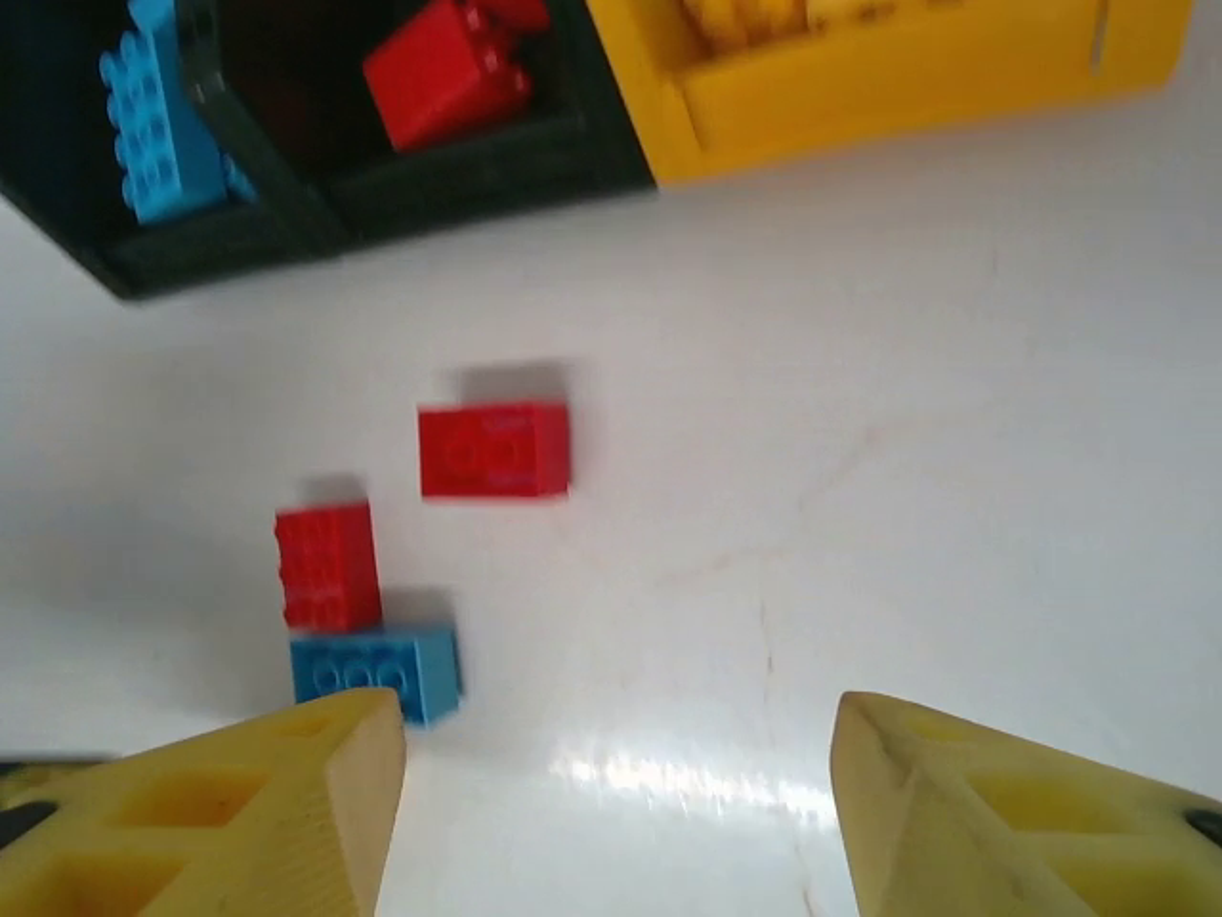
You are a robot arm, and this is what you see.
depth reading for the colour-matched yellow bin (cm) ... 17
depth of the blue brick at pixel (413, 660) (cm) ... 27
the red lego at pixel (489, 449) maximum length (cm) ... 5
the glossy red rectangular plastic brick at pixel (329, 558) measured width (cm) ... 4
the red lego at pixel (489, 449) distance from lens (cm) ... 25
the colour-matched yellow bin at pixel (875, 67) to the red lego at pixel (489, 449) dist (cm) ... 15
the glossy red rectangular plastic brick at pixel (329, 558) range from camera (cm) ... 28
